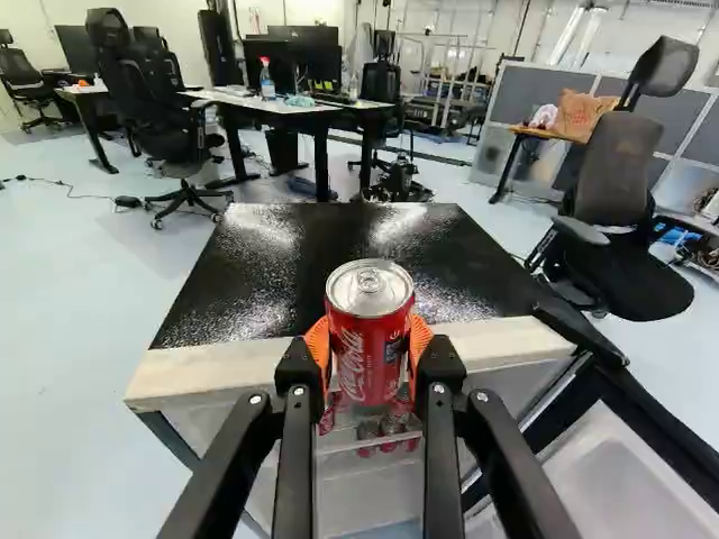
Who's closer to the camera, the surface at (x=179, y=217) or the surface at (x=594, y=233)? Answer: Comparing the surface at (x=179, y=217) and the surface at (x=594, y=233), the smaller distance from the camera belongs to the surface at (x=594, y=233).
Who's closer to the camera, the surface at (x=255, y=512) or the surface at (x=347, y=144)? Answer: Comparing the surface at (x=255, y=512) and the surface at (x=347, y=144), the smaller distance from the camera belongs to the surface at (x=255, y=512).
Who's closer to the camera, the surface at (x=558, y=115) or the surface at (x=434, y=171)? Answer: Comparing the surface at (x=558, y=115) and the surface at (x=434, y=171), the smaller distance from the camera belongs to the surface at (x=558, y=115).
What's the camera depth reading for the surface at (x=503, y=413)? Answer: In camera coordinates, the surface at (x=503, y=413) has a depth of 0.11 m.
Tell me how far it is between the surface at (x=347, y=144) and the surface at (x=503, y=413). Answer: The distance separating the surface at (x=347, y=144) and the surface at (x=503, y=413) is roughly 4.92 m.
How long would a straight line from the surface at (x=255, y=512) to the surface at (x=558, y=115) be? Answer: distance from the surface at (x=255, y=512) to the surface at (x=558, y=115) is roughly 3.08 m
